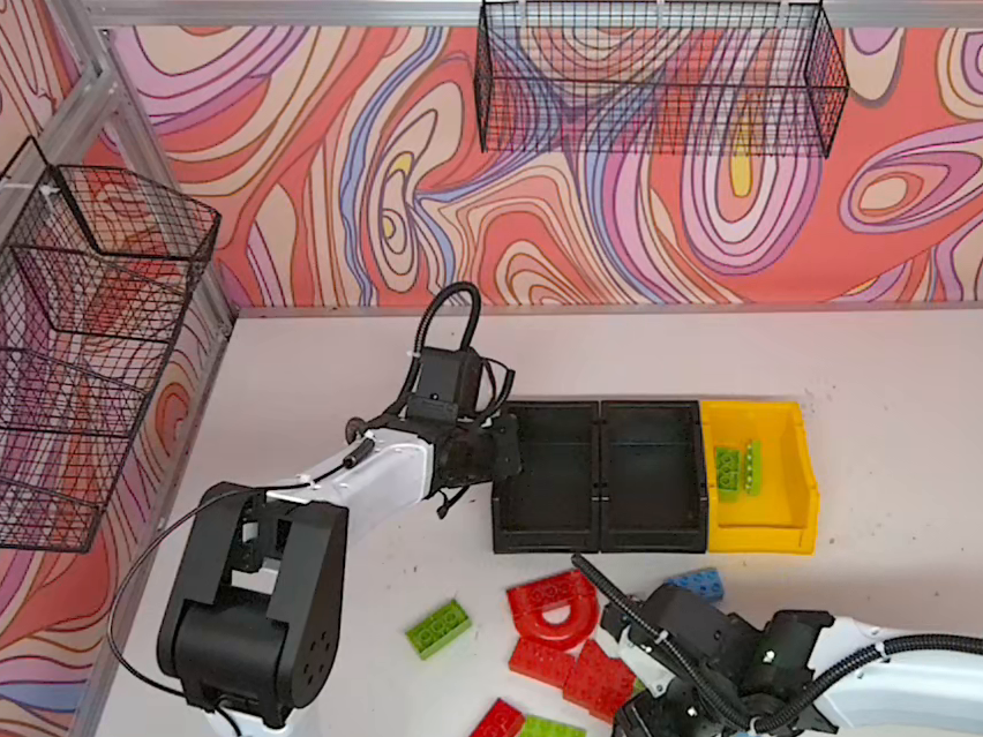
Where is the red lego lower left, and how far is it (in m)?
(501, 722), 0.839 m
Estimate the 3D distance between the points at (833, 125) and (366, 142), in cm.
58.2
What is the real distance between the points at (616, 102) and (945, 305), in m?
0.604
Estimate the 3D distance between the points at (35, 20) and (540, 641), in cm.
82.9
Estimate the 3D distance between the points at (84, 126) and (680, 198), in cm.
70.3
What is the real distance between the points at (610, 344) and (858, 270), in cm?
38.1
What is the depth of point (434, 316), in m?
0.808
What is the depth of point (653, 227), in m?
1.192
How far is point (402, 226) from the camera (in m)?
1.171
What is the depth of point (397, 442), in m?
0.696
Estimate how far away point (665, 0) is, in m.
0.907
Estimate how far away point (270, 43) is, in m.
0.971
